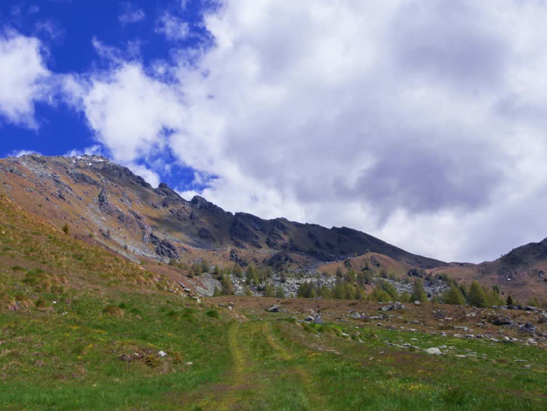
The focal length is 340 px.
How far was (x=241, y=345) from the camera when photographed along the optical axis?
32868mm

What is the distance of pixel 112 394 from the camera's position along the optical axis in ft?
53.2

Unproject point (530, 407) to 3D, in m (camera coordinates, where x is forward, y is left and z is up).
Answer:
(12.51, -8.91, -7.05)

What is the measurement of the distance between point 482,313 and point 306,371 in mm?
65121

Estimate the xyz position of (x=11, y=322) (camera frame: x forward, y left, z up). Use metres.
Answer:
(23.46, 18.81, -8.39)

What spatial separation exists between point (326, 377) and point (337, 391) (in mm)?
3161

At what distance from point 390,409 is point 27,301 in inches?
1163

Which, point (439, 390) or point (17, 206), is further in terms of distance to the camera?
point (17, 206)

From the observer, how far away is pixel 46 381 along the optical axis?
703 inches

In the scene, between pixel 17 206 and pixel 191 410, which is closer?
pixel 191 410

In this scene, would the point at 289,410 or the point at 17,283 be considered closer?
the point at 289,410

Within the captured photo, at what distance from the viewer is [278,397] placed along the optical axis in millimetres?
15410

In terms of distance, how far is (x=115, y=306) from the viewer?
33033mm

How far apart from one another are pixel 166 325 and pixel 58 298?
421 inches

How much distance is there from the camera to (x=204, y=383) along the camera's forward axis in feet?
67.0

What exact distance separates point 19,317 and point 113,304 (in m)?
10.3

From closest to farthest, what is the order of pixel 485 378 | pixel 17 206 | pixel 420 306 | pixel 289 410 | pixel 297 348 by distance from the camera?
pixel 289 410 → pixel 485 378 → pixel 297 348 → pixel 17 206 → pixel 420 306

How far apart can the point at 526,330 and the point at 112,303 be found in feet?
229

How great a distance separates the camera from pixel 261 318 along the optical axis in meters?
53.8

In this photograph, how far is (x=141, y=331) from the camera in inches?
1155

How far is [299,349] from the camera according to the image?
29.8 metres

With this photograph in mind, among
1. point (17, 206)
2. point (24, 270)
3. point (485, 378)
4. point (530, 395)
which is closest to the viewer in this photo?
point (530, 395)

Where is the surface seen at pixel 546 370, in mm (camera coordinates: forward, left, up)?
(34111, -25797, -15611)
